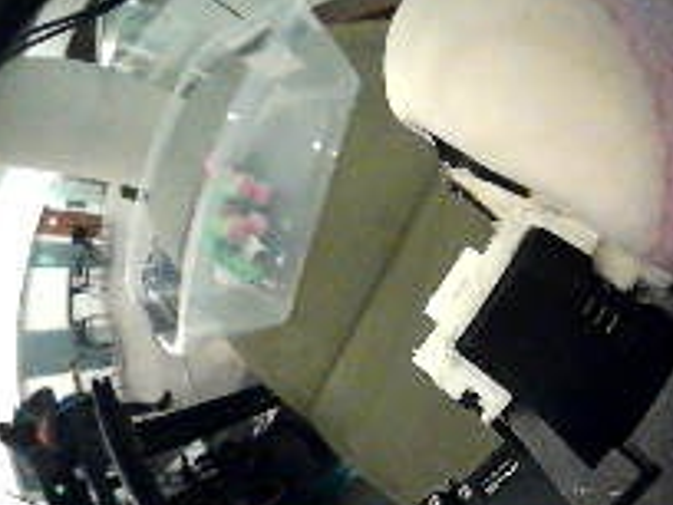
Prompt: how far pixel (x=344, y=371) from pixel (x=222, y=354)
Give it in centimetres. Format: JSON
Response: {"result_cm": 125.5}

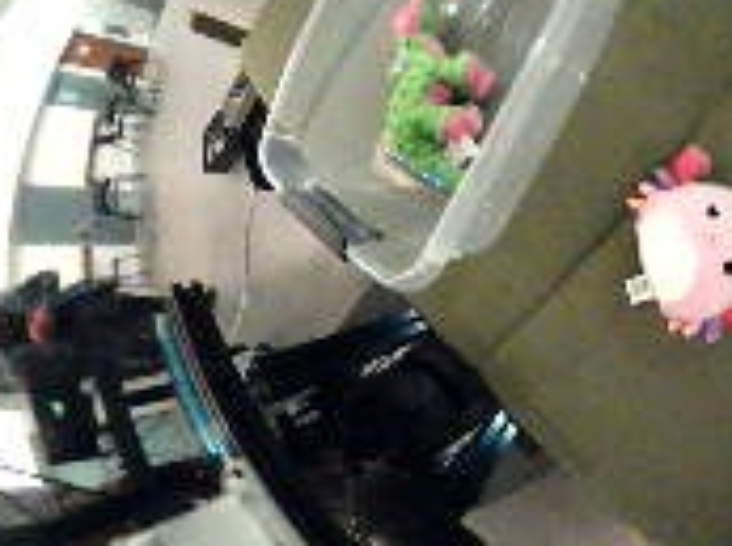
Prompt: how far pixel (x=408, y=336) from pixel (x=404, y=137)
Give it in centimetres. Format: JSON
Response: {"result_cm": 33.0}

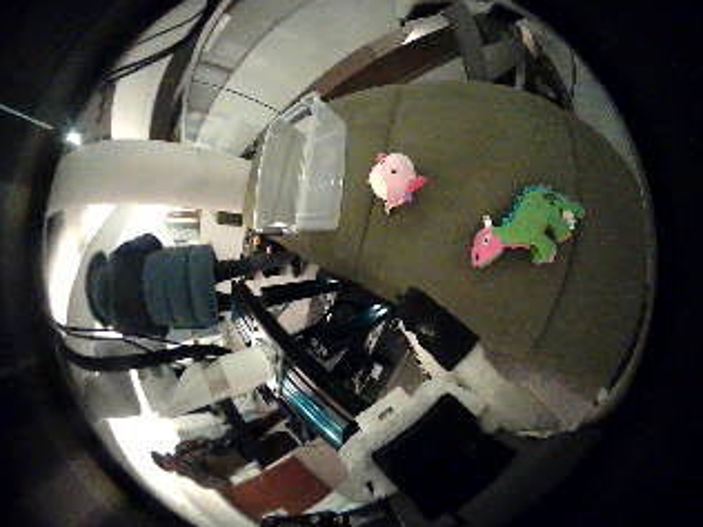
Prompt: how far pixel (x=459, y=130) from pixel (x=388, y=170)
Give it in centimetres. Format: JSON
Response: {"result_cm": 25.2}

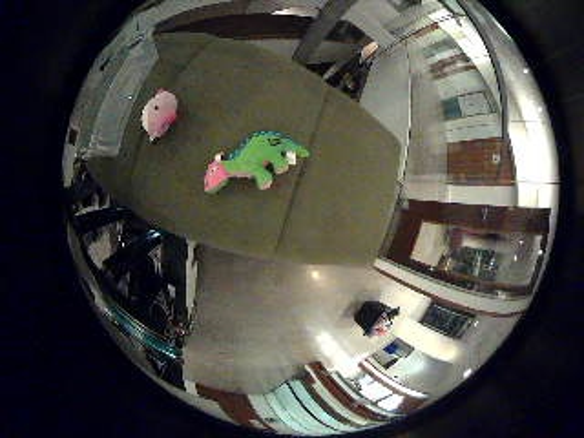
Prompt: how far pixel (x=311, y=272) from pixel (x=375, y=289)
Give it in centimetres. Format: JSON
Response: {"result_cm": 111.4}

